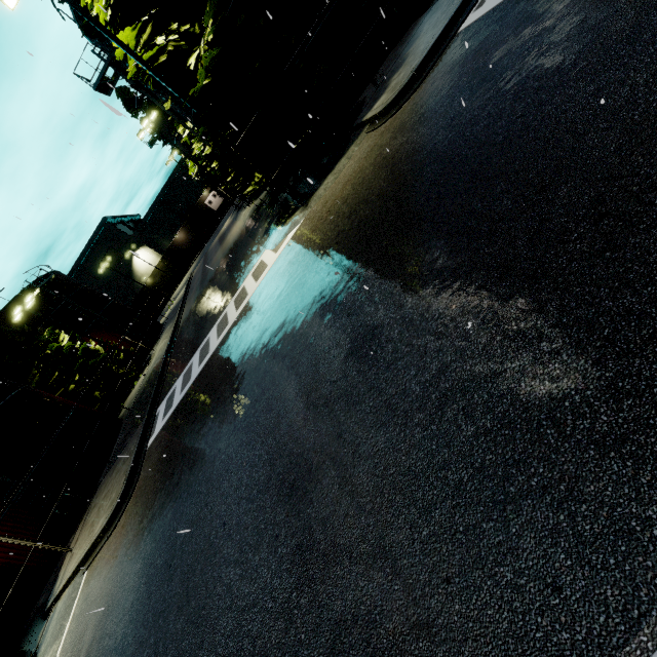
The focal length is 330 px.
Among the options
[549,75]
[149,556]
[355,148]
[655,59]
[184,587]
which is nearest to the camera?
[655,59]

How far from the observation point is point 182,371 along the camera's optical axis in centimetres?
1588

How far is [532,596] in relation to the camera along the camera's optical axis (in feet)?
6.99

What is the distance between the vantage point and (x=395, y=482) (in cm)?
337

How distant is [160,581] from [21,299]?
117 feet

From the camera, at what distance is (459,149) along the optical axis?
5820 mm

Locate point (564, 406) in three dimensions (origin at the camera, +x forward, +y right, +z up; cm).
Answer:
(254, 182, -60)

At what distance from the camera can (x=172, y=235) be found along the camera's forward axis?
61.8 metres

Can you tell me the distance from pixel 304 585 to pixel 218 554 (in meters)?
2.37

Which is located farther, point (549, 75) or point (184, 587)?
point (184, 587)

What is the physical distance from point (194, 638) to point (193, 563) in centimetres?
122

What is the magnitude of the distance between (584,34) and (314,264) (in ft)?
20.4

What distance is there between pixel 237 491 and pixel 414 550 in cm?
388

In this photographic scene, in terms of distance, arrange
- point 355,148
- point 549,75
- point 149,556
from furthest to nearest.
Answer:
point 355,148 > point 149,556 > point 549,75

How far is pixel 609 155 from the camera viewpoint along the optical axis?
3359 mm

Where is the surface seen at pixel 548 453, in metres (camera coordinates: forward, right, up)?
(2.46, 1.65, -0.93)

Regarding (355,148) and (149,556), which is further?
(355,148)

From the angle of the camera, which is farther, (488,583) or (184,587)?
(184,587)

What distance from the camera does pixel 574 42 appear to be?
478 centimetres

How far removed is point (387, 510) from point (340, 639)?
115 centimetres

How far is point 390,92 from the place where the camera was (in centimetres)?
1056

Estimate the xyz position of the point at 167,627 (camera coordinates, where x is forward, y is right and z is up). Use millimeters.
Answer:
(5332, -2608, -4857)

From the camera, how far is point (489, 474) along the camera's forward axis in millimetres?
2709
